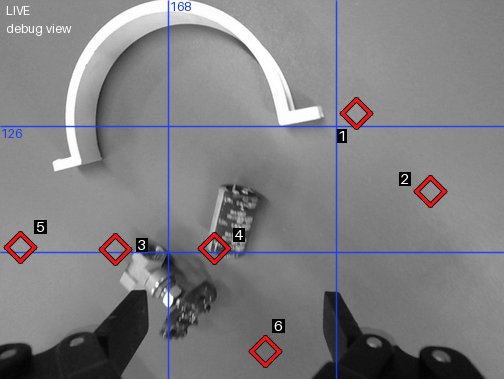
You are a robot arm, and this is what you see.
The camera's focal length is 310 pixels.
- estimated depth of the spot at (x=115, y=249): 26.1 cm
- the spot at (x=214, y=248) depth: 21.4 cm
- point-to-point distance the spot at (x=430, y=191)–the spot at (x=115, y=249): 25.1 cm
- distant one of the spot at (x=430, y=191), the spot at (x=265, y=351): the spot at (x=265, y=351)
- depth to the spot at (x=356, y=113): 20.4 cm
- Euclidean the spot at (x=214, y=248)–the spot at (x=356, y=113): 13.4 cm
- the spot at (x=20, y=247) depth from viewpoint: 27.9 cm
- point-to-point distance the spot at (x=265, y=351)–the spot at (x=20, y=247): 24.1 cm
